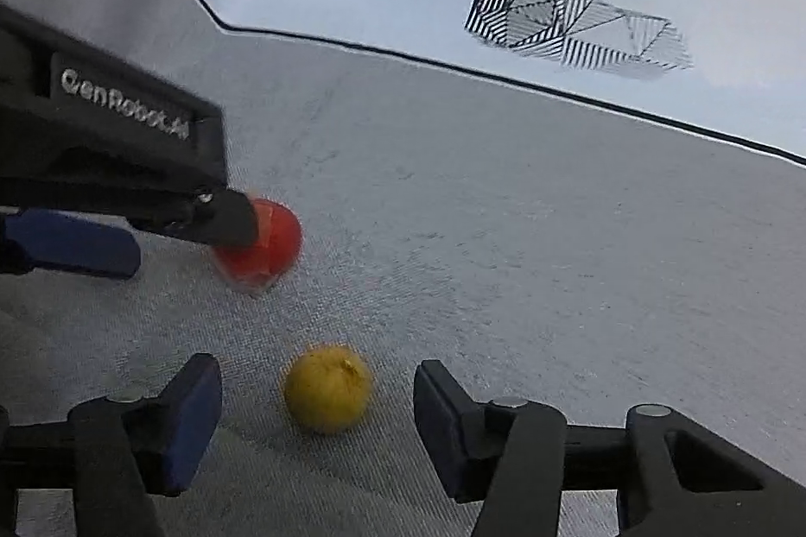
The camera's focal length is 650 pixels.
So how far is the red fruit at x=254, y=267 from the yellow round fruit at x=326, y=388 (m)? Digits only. 0.056
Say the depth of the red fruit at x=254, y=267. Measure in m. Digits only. 0.224
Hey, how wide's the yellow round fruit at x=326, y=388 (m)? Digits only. 0.025
